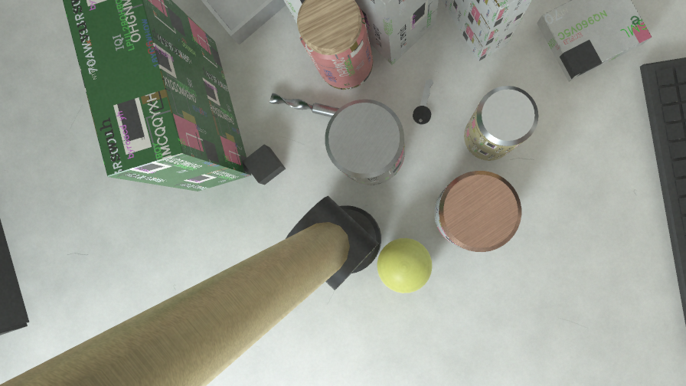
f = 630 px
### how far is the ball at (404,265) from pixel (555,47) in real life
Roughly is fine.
Roughly 28 cm in a straight line.

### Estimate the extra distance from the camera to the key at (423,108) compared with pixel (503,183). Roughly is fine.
The gap is 12 cm.

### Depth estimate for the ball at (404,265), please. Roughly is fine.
Maybe 63 cm.

